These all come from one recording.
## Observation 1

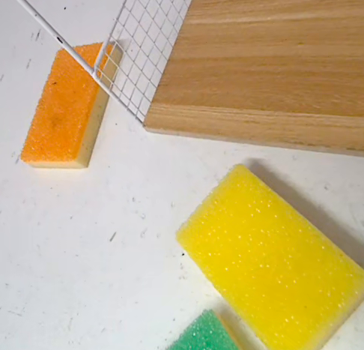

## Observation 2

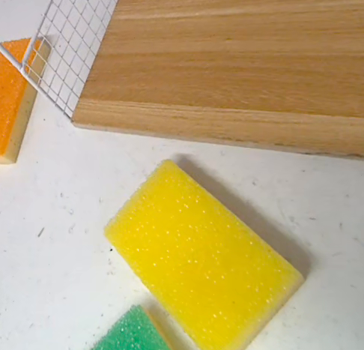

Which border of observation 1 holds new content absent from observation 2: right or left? left
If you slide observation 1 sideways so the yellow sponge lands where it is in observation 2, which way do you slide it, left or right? left
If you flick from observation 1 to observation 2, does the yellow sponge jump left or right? left
